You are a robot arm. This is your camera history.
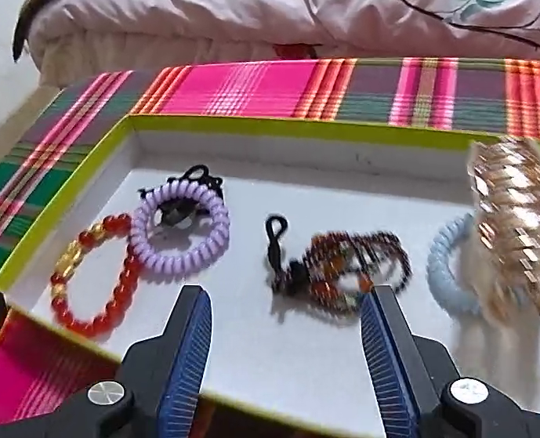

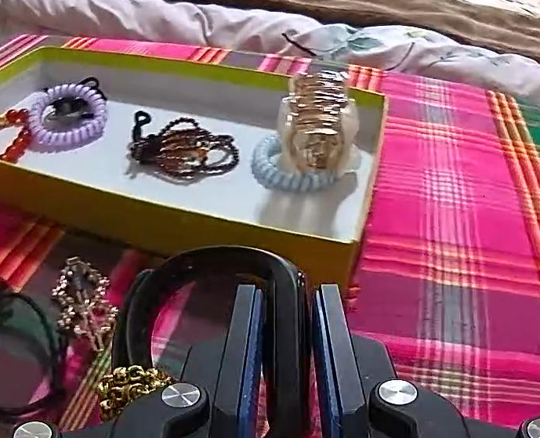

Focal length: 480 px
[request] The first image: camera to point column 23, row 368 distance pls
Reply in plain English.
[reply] The camera is 0.233 m from point column 23, row 368.
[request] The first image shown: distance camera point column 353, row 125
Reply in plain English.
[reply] That's 0.249 m.
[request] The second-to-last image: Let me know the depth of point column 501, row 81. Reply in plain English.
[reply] It's roughly 0.296 m from the lens.
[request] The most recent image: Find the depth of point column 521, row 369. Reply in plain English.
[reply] Approximately 0.181 m.
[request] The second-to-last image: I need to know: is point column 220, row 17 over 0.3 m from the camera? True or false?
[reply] True
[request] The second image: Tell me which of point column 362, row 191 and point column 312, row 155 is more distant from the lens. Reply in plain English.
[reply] It's point column 362, row 191.
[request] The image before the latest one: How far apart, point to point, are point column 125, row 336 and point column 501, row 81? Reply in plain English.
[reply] About 0.286 m apart.
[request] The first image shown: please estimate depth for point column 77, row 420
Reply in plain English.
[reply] It's about 0.071 m away.
